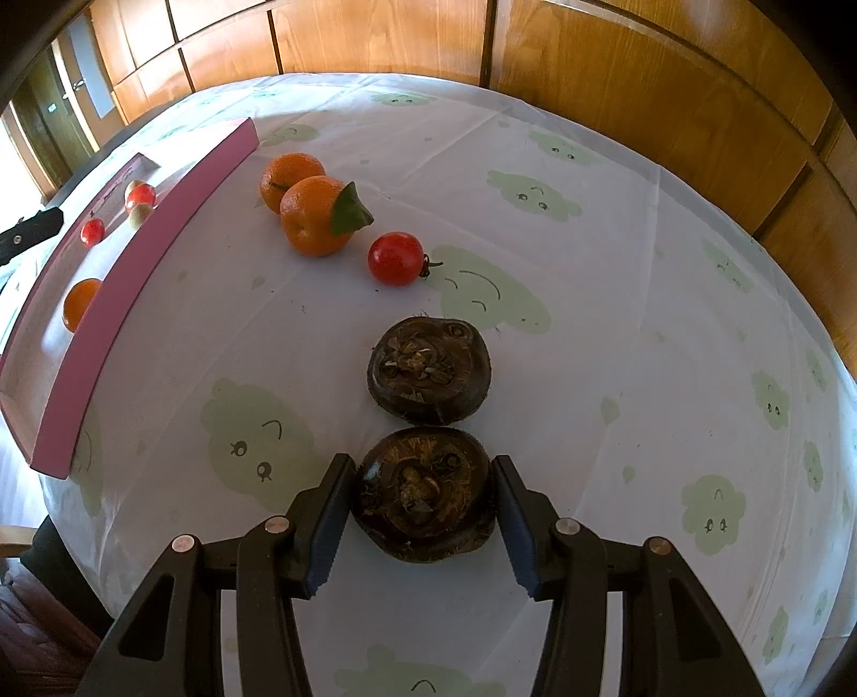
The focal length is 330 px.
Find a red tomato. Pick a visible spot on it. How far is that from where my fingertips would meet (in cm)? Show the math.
Where the fingertips would meet: at (424, 465), depth ≈ 12.9 cm
Red tomato: at (397, 257), depth ≈ 13.8 cm
Ahead = object depth - fingertip depth = 13.8 - 12.9 = 0.9 cm
Right of the fingertips ≈ -1.2 cm
Down from the fingertips ≈ -8.8 cm
Total distance = √(ahead² + right² + down²) = √(0.9² + (-1.2)² + (-8.8)²) = 8.9 cm
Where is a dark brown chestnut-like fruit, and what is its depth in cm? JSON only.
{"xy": [423, 487], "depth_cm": 9.5}
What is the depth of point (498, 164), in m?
0.200
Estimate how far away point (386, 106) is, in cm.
23.8
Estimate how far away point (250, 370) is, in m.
0.134
